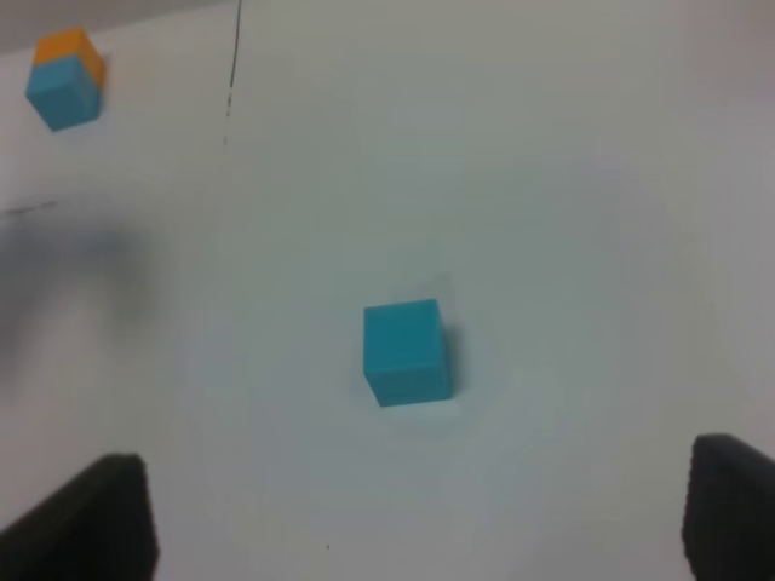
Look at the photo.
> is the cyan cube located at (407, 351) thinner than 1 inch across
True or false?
false
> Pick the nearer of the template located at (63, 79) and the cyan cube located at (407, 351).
cyan cube
